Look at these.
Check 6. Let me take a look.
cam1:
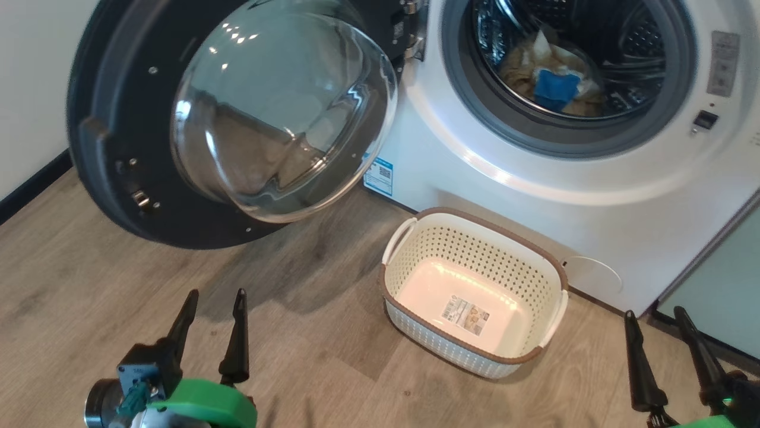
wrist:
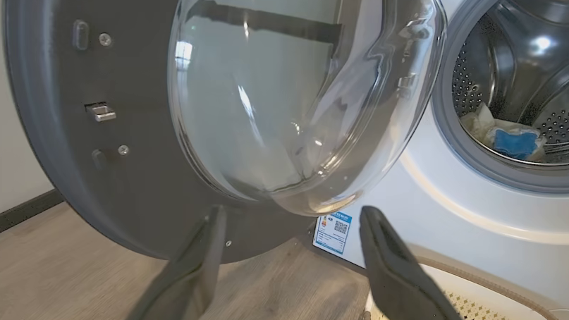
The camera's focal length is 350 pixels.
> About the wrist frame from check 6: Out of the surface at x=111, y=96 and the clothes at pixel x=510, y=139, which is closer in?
Going with the surface at x=111, y=96.
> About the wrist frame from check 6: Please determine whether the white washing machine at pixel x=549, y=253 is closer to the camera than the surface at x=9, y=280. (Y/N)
Y
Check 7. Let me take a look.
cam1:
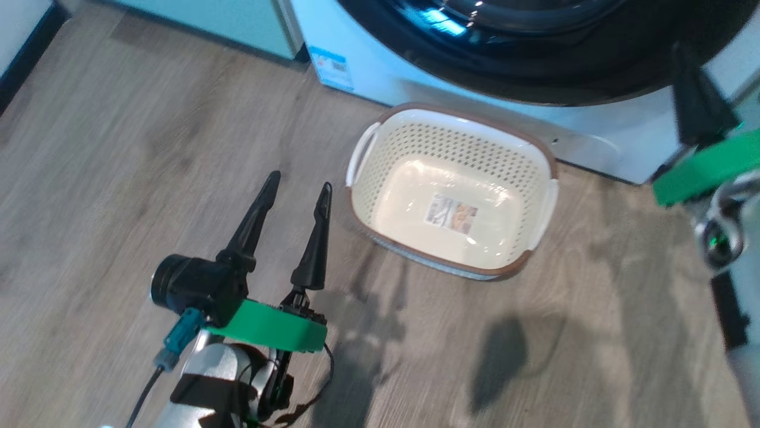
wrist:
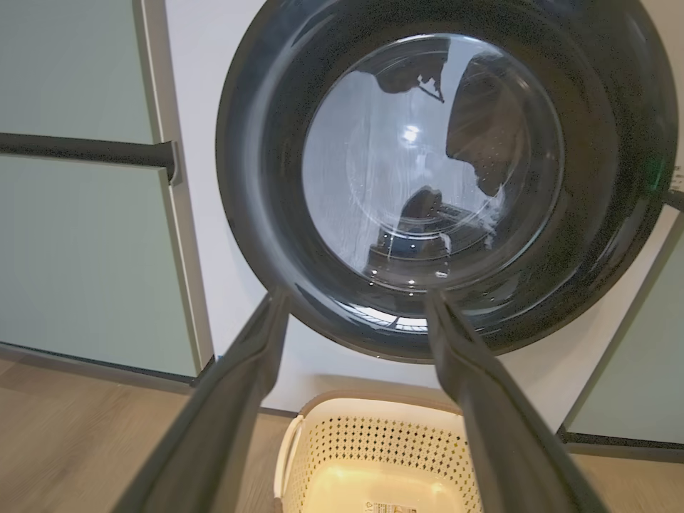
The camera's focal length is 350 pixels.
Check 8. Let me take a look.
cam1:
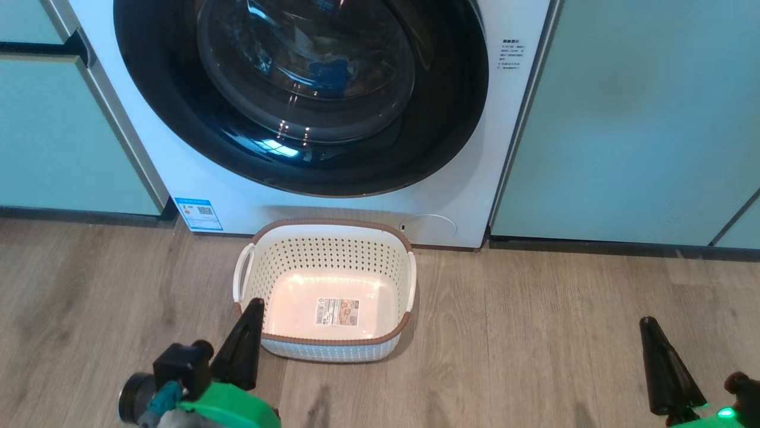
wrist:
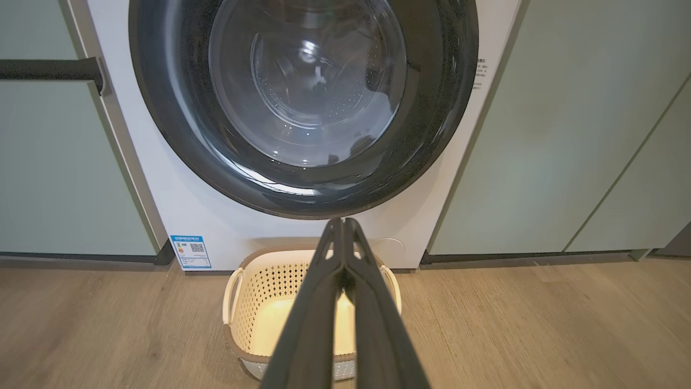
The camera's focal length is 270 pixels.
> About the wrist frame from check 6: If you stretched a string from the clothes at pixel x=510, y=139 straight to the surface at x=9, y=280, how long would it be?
approx 103.4 centimeters
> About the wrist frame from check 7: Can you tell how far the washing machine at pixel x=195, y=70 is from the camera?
I'd say 38.1 centimeters.
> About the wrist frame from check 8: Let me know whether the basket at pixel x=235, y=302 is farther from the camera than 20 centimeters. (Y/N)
Y
